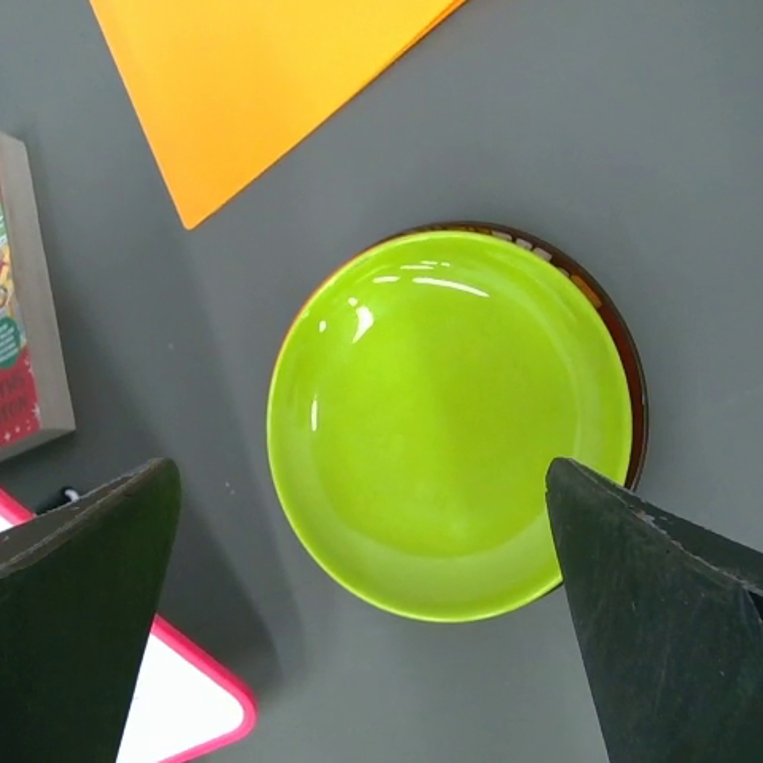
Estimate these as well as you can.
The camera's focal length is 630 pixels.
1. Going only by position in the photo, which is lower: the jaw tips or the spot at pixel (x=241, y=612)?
In the photo, the spot at pixel (x=241, y=612) appears lower than the jaw tips.
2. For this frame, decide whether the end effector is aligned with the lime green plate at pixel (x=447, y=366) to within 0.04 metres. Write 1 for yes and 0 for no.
0
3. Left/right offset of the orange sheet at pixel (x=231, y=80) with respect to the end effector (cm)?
7 centimetres left, approximately.
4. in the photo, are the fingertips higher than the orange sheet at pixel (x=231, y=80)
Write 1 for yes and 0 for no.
0.
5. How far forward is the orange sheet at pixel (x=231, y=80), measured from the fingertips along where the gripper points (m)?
0.26 metres forward.
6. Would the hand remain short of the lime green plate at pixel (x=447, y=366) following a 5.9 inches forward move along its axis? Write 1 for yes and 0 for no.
0
